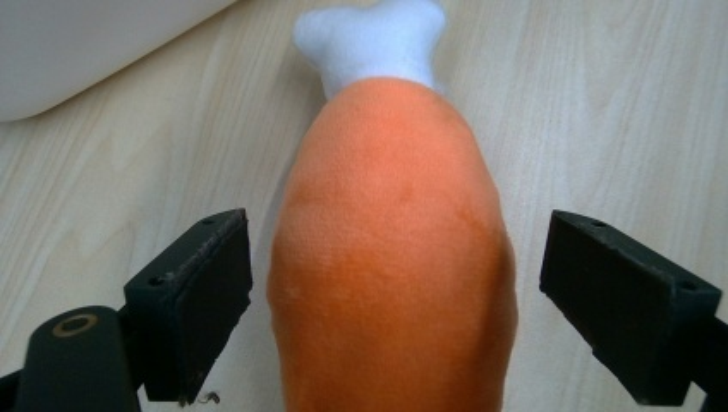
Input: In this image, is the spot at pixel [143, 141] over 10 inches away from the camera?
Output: No.
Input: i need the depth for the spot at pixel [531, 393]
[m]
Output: Approx. 0.138 meters.
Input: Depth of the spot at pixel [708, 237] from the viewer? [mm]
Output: Approx. 145 millimeters.
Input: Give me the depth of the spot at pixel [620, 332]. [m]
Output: Approx. 0.073 meters.
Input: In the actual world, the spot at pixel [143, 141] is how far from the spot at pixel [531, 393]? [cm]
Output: Approx. 18.1 centimeters.
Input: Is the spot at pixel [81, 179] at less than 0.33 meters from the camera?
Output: Yes.
